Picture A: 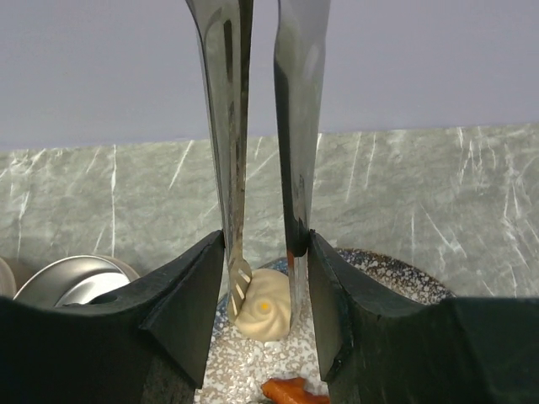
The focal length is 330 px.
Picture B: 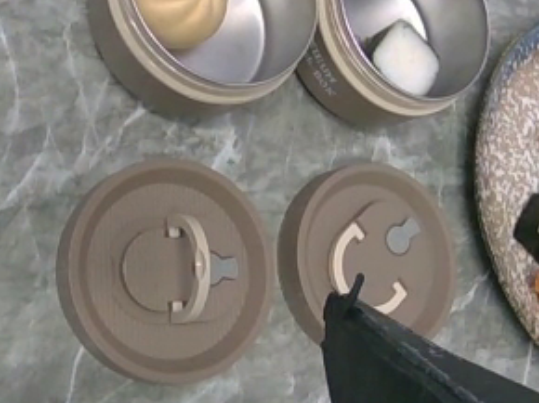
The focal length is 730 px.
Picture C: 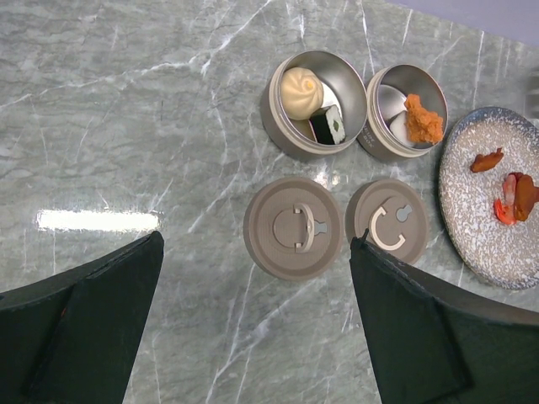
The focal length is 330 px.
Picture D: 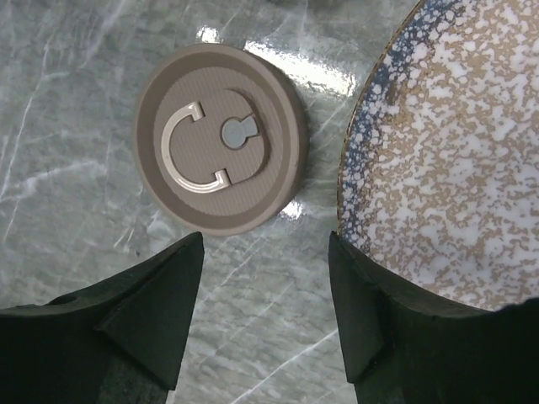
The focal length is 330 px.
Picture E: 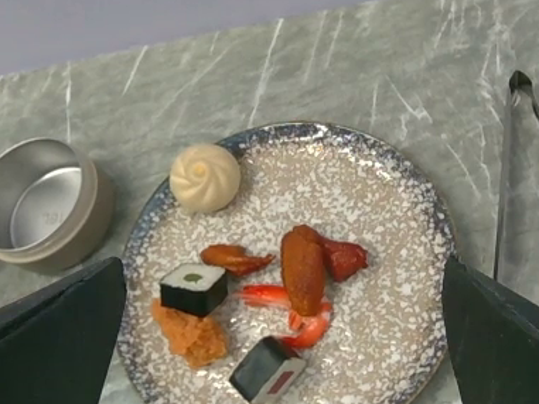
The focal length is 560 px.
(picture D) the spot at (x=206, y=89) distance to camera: 8 inches
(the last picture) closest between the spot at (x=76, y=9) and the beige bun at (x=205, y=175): the beige bun at (x=205, y=175)
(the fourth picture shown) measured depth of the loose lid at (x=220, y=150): 8 inches
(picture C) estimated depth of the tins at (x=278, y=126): 14 inches
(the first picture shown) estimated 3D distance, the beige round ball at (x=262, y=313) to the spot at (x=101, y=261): 6 inches
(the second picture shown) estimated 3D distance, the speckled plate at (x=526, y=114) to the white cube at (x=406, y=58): 5 inches
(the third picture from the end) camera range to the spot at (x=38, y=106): 12 inches
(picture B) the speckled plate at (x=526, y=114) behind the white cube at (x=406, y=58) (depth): 3 inches
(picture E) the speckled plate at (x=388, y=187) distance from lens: 18 inches
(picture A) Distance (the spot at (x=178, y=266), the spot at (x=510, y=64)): 14 inches
